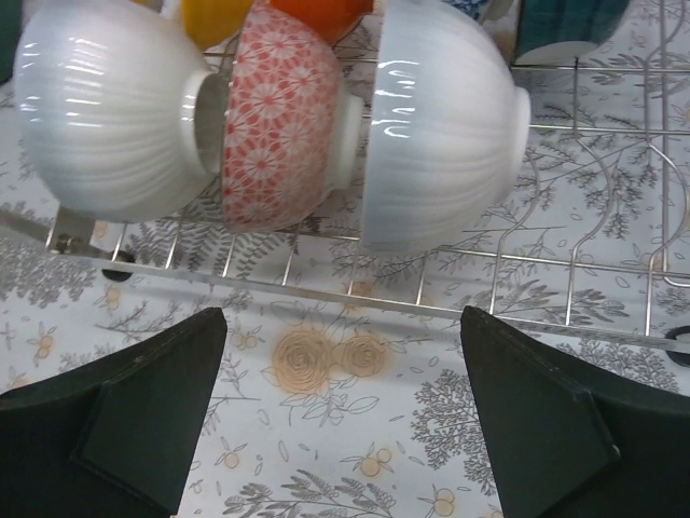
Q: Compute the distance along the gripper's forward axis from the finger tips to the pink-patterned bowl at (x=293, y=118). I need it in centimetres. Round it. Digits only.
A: 8
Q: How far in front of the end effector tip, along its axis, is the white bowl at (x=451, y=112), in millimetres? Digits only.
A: 58
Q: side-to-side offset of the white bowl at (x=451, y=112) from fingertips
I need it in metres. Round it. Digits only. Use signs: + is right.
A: 0.04
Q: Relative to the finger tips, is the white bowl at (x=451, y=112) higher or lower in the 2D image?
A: higher
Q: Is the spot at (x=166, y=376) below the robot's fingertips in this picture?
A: yes
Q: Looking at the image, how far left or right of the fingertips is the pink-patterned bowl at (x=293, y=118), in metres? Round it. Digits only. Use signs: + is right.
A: -0.02
